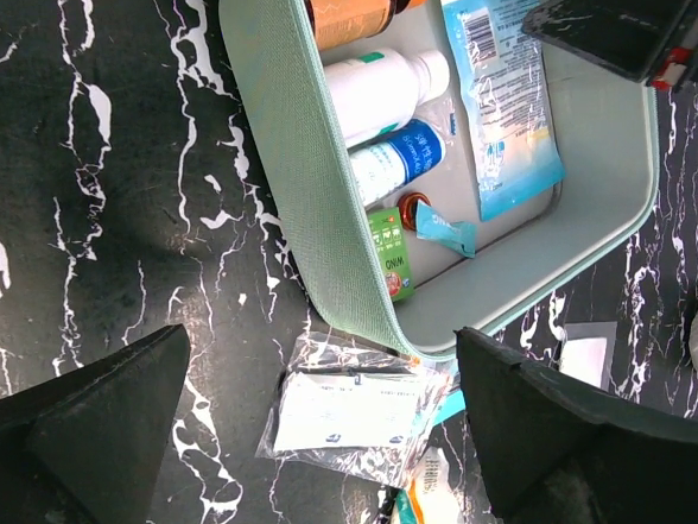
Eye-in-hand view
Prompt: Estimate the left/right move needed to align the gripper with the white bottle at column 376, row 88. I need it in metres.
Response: Right 0.028 metres.

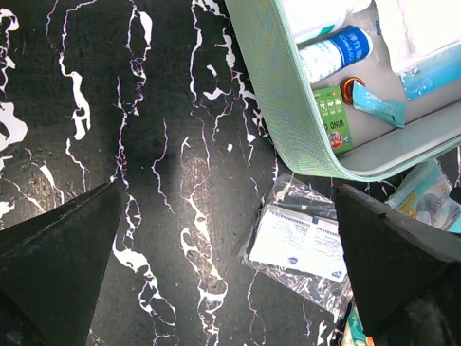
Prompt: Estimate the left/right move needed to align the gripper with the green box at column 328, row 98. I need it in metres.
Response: Right 0.087 metres.

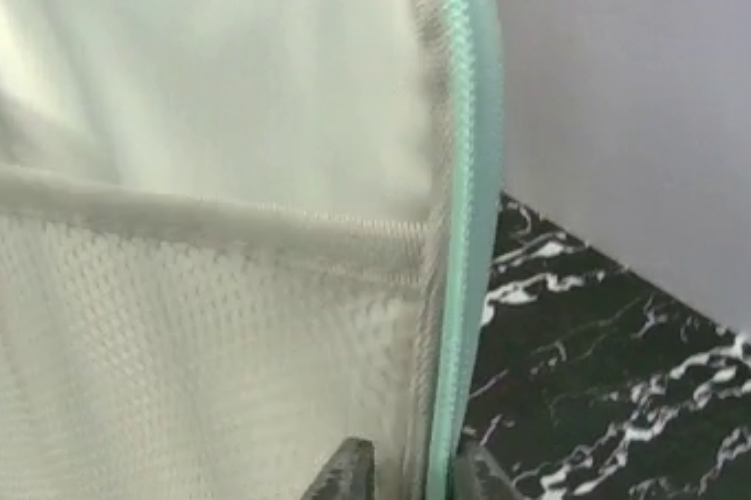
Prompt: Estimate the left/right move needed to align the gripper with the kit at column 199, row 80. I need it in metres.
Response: Left 0.044 metres.

